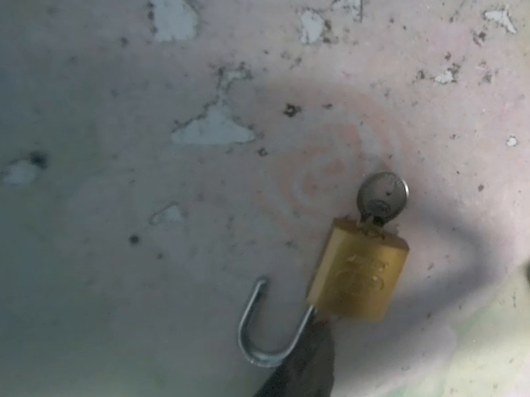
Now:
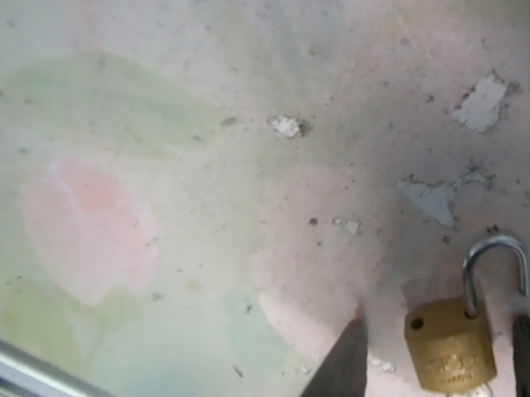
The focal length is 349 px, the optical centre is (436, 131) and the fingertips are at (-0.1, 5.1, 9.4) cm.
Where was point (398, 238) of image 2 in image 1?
[222, 187]
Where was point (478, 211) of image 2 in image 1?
[262, 104]
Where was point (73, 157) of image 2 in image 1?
out of view
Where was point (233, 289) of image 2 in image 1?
[130, 374]
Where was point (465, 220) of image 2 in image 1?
[260, 121]
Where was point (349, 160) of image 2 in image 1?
[109, 154]
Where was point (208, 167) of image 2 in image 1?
out of view
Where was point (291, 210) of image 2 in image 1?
[103, 246]
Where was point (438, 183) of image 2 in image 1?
[205, 108]
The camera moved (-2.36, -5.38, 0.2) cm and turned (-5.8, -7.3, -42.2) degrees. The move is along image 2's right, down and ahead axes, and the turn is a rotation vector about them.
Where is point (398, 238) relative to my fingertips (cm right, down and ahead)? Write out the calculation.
Same point in image 1: (222, 187)
Lens distortion: small
Corrected for the turn = (222, 187) rotated by (5.8, 7.3, 42.2) degrees = (302, 18)
Disparity in y = 18 − 238 = -220 px
Pixels from centre = 18 − 131 = -113 px
Depth = (focal length × move down − pixels from centre × move ahead) / disparity = (349 × (-5.38) − (-113) × 0.2) / (-220) = (-1877.62 − (-22.6)) / (-220) = -1855.02 / (-220) = 8.4 cm
Right of the camera ≈ -0.9 cm
Down from the camera ≈ 2.4 cm
From the fingertips = (right, down, depth) − fingertips = (-0.9, 2.4, 8.4) − (-0.1, 5.1, 9.4) = (-0.8, -2.7, -1.0) cm
Between the fingers? no
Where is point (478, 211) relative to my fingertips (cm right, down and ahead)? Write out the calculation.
Same point in image 1: (262, 104)
Lens distortion: small
Corrected for the turn = (262, 104) rotated by (5.8, 7.3, 42.2) degrees = (380, -20)
Disparity in y = -20 − 211 = -231 px
Pixels from centre = -20 − 131 = -151 px
Depth = (focal length × move down − pixels from centre × move ahead) / disparity = (349 × (-5.38) − (-151) × 0.2) / (-231) = (-1877.62 − (-30.2)) / (-231) = -1847.42 / (-231) = 8.0 cm
Right of the camera = (x − centre x) × depth / focal length = (478 − 436) × 8.0 / 349 = 1.0 cm
Down from the camera = (y − centre y) × depth / focal length = (211 − 131) × 8.0 / 349 = 1.8 cm
From the fingertips = (right, down, depth) − fingertips = (1.0, 1.8, 8.0) − (-0.1, 5.1, 9.4) = (1.1, -3.3, -1.4) cm
Between the fingers? no
